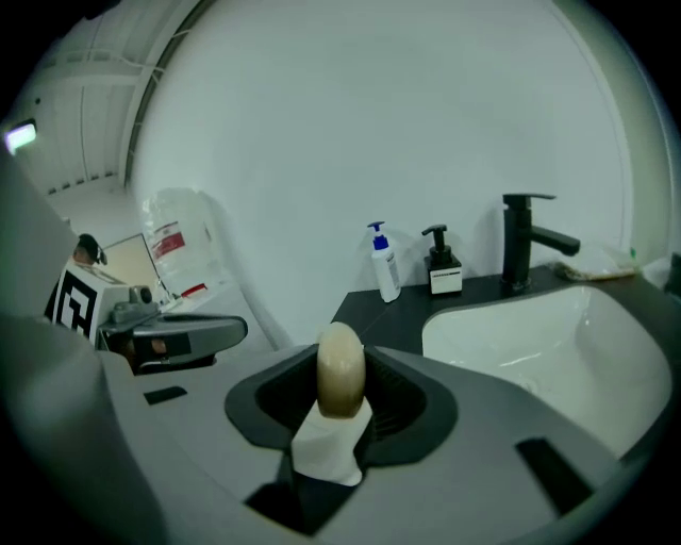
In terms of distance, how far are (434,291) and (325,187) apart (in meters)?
0.339

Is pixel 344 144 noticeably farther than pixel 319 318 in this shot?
No

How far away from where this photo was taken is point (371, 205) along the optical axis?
34.5 cm

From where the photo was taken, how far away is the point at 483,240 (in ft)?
0.931

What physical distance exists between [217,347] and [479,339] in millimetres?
397

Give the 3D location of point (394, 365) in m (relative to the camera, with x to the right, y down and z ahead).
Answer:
(0.028, 0.050, 0.075)

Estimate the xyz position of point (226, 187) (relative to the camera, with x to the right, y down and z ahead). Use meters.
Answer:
(-0.414, -0.293, 0.468)

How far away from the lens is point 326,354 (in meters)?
0.088

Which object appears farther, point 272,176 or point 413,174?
point 272,176

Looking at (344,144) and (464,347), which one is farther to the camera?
(344,144)

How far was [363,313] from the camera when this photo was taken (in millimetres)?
336

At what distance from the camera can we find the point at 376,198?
0.336 metres

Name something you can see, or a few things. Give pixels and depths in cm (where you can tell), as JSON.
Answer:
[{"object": "black counter", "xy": [367, 313], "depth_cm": 33.0}, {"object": "black dispenser", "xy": [441, 269], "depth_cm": 28.2}, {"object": "blue-capped pump bottle", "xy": [383, 267], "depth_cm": 31.8}, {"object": "black faucet", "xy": [525, 241]}, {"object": "white basin", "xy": [531, 331]}]

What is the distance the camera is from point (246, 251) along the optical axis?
0.548 metres

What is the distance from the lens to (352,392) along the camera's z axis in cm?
7.9

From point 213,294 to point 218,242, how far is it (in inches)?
8.85

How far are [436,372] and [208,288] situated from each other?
2.477ft

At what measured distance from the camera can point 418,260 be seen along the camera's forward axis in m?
0.355
